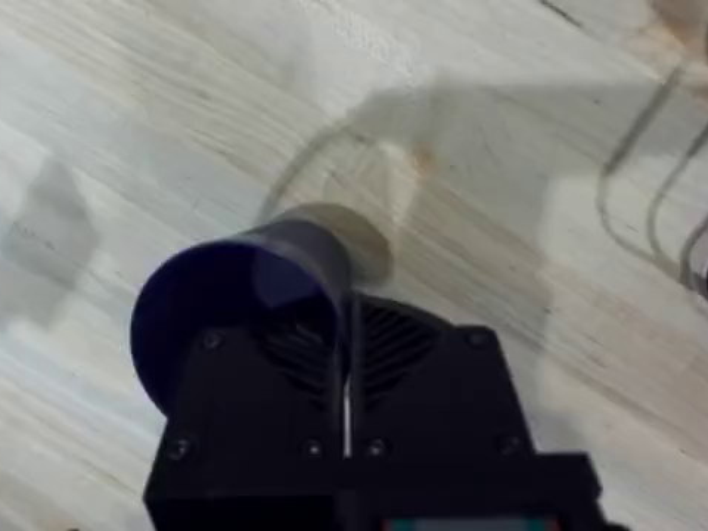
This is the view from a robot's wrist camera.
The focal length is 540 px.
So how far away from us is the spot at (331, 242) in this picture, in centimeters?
22.5 cm
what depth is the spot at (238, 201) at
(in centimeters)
27.5 cm
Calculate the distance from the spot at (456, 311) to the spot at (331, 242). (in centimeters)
8.7 cm
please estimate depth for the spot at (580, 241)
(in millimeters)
262 mm
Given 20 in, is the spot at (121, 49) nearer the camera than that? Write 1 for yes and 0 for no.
1
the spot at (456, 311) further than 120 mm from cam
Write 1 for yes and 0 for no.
1
